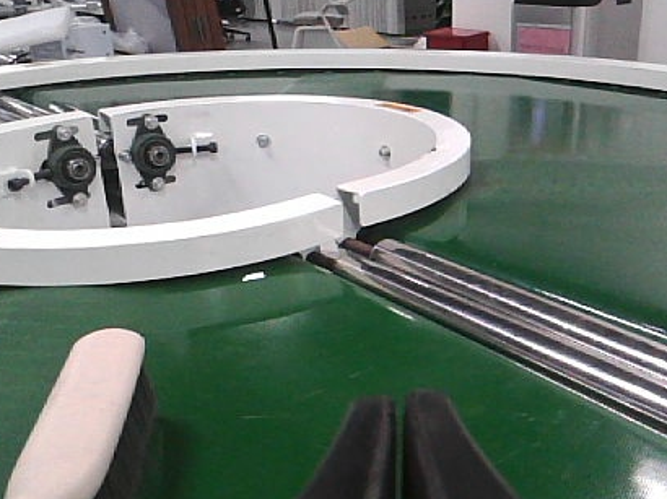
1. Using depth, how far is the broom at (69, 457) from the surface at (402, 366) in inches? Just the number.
8.9
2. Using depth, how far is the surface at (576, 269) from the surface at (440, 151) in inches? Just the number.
9.8
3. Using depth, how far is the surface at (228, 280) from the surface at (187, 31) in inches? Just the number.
61.5
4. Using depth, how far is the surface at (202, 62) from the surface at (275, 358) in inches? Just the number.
51.4
